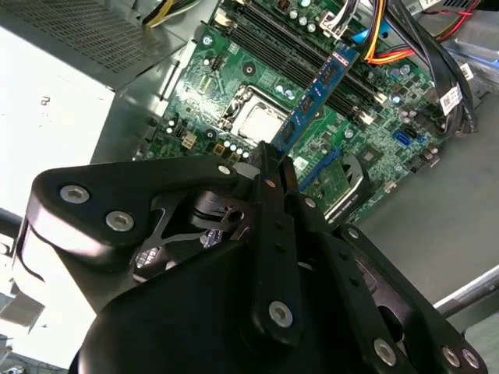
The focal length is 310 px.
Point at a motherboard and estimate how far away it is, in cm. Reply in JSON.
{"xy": [262, 50], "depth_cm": 26.2}
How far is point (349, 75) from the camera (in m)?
0.263
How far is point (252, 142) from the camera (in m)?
0.310
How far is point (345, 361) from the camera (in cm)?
6.7
